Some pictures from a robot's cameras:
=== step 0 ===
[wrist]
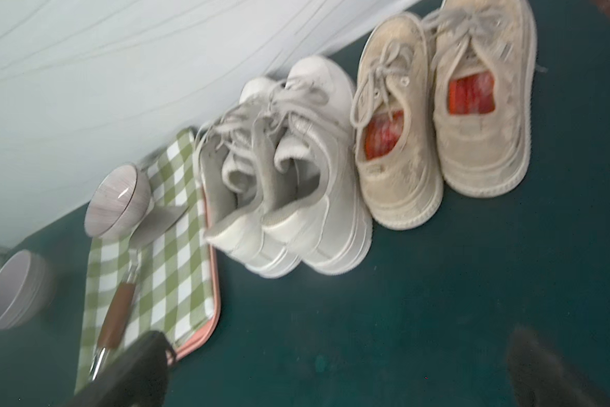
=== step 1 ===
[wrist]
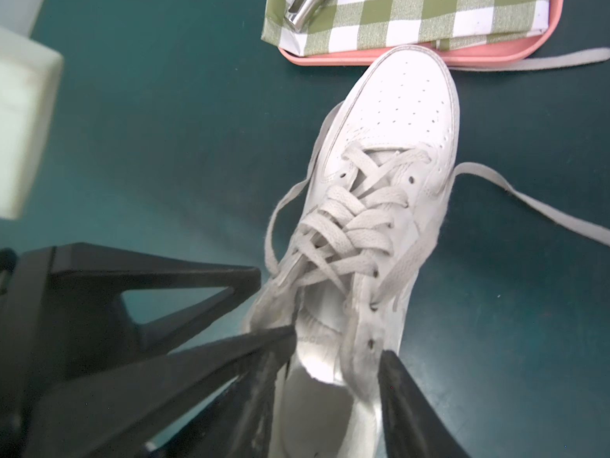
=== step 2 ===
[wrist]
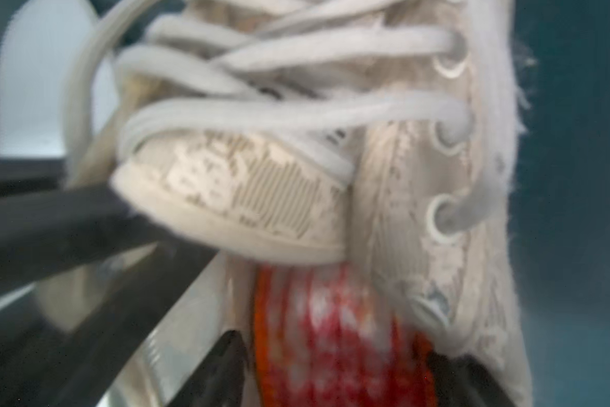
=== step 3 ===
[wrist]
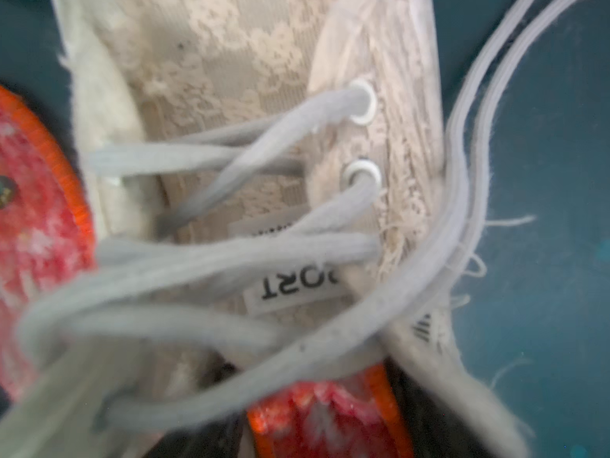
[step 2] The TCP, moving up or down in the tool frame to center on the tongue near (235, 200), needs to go five centimetres up.
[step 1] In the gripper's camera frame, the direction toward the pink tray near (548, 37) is up.
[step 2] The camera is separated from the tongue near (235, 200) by seven centimetres.
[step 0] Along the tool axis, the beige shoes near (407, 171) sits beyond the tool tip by twenty-one centimetres.
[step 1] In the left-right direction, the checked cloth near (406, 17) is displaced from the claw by seven centimetres right.
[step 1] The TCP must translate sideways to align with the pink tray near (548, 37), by sixteen centimetres right.
